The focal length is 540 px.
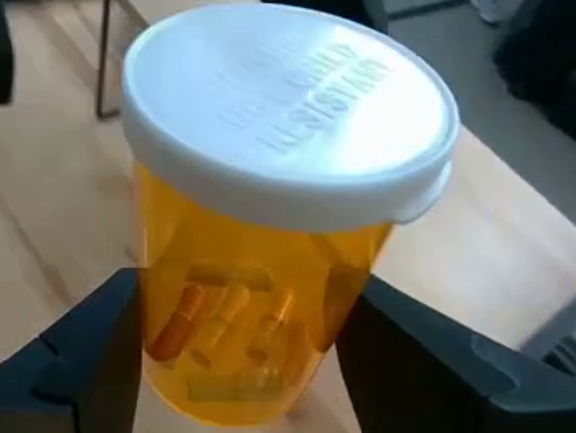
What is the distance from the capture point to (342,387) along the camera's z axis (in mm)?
442

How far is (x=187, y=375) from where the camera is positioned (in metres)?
0.088

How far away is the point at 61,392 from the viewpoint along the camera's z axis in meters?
0.059

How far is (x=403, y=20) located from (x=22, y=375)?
2981 mm

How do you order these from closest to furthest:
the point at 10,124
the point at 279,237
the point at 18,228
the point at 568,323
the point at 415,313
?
the point at 279,237 < the point at 415,313 < the point at 568,323 < the point at 18,228 < the point at 10,124

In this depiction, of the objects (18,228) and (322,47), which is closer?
(322,47)

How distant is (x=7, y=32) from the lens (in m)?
0.064

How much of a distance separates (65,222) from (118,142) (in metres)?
0.110

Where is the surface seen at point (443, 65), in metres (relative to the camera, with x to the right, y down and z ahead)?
(0.711, -0.710, 2.640)

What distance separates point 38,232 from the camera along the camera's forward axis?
42.1cm

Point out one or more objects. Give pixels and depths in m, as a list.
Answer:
- orange medicine bottle [273,209]: 0.058 m

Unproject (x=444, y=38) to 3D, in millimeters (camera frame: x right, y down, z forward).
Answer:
(769, -890, 2816)

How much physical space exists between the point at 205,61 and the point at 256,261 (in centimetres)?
2.7

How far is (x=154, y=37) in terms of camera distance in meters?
0.072

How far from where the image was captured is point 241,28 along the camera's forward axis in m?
0.078

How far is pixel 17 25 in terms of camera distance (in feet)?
1.850

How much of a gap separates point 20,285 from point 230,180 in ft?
1.282

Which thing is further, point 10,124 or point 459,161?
point 10,124
